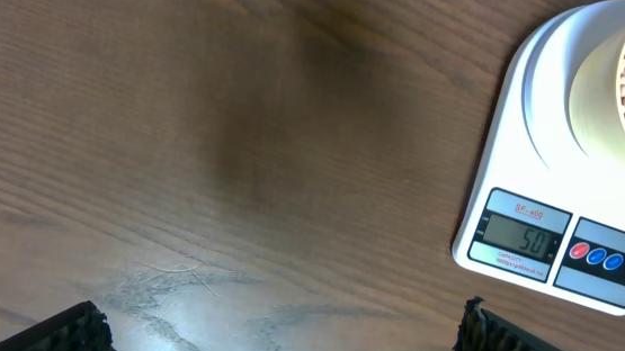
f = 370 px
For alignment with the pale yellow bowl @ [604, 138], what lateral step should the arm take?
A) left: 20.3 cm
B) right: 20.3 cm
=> B) right: 20.3 cm
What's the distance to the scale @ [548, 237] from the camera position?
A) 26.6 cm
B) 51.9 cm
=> A) 26.6 cm
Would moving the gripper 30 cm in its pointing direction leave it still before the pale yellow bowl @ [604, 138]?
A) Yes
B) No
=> B) No
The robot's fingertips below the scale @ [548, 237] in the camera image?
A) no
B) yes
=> B) yes
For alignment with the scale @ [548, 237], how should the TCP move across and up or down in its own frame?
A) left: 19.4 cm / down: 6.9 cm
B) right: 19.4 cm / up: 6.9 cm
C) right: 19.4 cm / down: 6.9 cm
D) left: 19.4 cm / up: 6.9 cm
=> C) right: 19.4 cm / down: 6.9 cm
